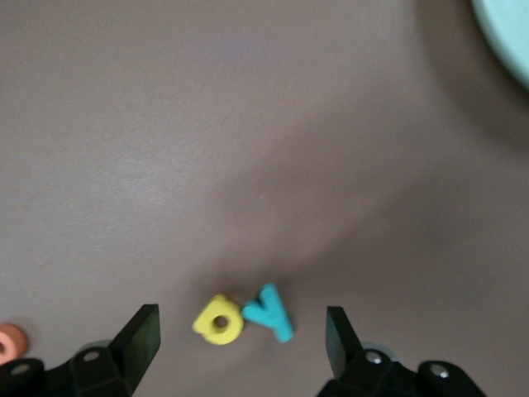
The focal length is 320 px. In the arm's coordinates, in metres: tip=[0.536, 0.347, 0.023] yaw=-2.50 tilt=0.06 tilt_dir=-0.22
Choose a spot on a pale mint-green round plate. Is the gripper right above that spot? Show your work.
Pale mint-green round plate: at (504, 18)
Where the gripper would land: (250, 294)
Offset right in the picture ≈ 0.130 m
Offset up in the picture ≈ 0.146 m
Picture right, in the arm's axes = (cos(yaw), sin(yaw)) = (cos(-2.50), sin(-2.50)) = (-0.801, -0.598)
Picture up, in the arm's axes = (-sin(yaw), cos(yaw)) = (0.598, -0.801)
Move = offset right × picture right + offset up × picture up = 0.130 × (-0.801, -0.598) + 0.146 × (0.598, -0.801) = (-0.017, -0.195) m
New position = tip + move = (0.536, 0.347) + (-0.017, -0.195) = (0.519, 0.152) m
Length of the move = √((-0.017)² + (-0.195)²) = 0.196 m
Lined up (within 0.02 m)? 0.196 ≥ 0.02, so no
